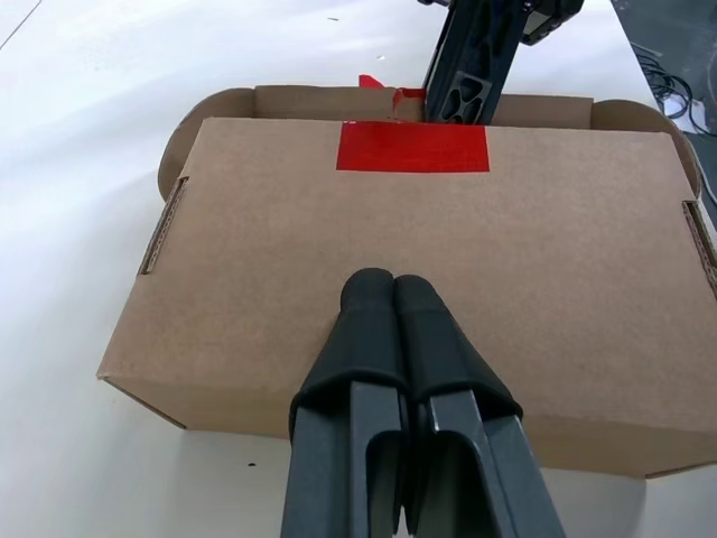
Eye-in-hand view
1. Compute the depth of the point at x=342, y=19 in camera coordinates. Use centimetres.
29.3 cm
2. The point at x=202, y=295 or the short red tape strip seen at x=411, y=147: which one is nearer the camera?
the point at x=202, y=295
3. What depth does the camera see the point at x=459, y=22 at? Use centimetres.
14.7 cm
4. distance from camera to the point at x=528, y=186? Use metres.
0.119 m
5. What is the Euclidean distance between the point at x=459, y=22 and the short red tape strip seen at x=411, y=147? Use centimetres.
5.4 cm
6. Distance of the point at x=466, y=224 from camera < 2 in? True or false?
false
